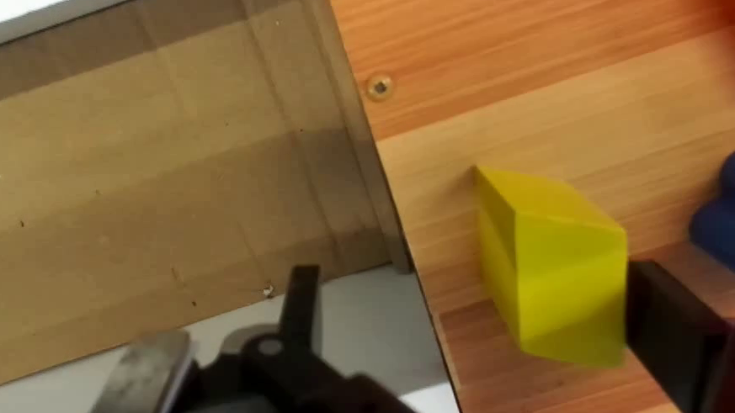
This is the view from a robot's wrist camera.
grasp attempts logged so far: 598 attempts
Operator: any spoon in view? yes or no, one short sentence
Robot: No, there's no spoon in view.
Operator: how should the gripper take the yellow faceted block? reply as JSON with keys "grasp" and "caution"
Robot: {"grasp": "close the jaws on two opposing side faces", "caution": "avoid the slanted faces, the jaws could slip"}
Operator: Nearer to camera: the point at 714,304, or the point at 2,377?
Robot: The point at 714,304
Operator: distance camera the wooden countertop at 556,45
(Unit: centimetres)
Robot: 16.6 centimetres
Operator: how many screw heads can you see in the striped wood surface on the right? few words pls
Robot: just one
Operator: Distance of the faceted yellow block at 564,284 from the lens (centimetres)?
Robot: 14.3 centimetres
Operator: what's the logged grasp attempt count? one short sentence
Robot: 598 attempts have been logged so far.
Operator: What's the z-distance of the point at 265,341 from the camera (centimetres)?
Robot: 11.5 centimetres
